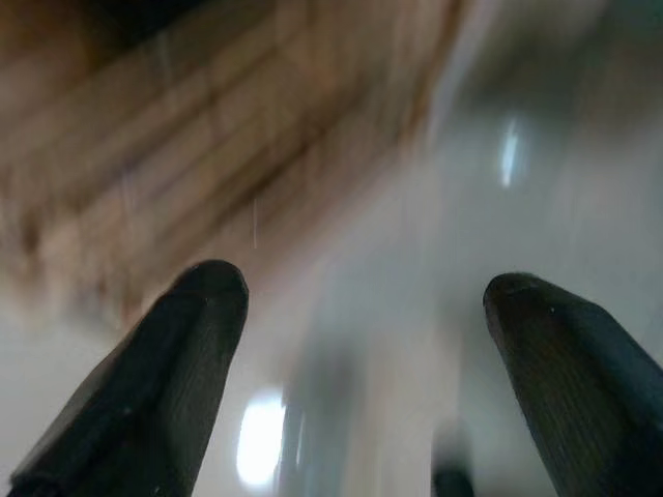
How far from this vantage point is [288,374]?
69.3cm

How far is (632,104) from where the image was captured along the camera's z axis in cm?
87.7

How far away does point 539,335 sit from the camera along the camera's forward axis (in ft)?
0.25

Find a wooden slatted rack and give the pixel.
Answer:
(185,134)

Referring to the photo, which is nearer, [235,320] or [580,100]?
[235,320]

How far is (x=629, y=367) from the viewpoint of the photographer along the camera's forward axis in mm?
61

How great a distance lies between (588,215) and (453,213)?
0.889ft

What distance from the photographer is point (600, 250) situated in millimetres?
814

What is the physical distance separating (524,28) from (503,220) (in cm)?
40.2

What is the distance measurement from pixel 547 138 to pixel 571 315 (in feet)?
3.00

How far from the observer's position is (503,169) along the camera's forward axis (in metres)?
0.84

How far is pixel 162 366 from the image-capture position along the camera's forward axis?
62 millimetres

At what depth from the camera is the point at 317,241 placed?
79.9 centimetres

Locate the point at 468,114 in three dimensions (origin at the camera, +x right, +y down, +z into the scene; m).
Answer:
(0.273, -0.278, 0.866)

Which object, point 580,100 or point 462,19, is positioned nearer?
point 462,19

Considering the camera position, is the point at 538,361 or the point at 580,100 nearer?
the point at 538,361

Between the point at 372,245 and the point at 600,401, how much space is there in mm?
742

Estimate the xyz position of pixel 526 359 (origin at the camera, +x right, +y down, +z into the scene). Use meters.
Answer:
(0.037, 0.021, 0.081)
